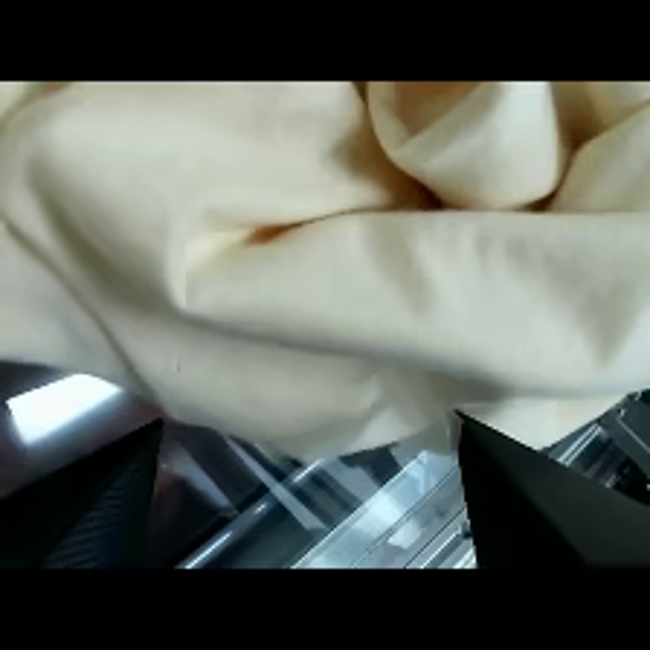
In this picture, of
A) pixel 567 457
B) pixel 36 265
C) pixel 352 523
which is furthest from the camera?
pixel 567 457

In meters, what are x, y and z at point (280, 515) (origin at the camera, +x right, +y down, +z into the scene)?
(-0.010, 0.074, 0.289)

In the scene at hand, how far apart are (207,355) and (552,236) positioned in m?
0.079

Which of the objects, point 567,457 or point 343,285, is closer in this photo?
point 343,285

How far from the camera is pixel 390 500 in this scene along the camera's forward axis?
32.5 centimetres

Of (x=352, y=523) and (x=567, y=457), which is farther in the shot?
(x=567, y=457)

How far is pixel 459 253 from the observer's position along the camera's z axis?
0.147 m

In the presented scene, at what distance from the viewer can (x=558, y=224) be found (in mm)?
147

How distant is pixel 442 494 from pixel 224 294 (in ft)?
0.838

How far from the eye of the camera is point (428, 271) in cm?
14.5

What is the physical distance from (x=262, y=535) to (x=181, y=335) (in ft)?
0.515

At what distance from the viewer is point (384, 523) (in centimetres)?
33.2

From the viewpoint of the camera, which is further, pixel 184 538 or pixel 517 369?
pixel 184 538

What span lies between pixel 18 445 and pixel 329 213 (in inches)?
4.68

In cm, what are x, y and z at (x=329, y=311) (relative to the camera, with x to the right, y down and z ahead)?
(0.5, -0.5, 14.5)

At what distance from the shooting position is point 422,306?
0.146 m

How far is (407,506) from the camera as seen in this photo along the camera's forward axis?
34.2cm

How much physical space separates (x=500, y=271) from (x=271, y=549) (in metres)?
0.184

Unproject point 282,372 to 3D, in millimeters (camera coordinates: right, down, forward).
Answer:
(-5, 9, 164)

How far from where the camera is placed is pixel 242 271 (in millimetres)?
143

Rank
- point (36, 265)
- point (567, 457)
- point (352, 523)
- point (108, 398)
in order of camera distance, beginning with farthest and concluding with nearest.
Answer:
point (567, 457) → point (352, 523) → point (108, 398) → point (36, 265)

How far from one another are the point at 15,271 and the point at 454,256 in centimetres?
9.0

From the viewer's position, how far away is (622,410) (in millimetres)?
449
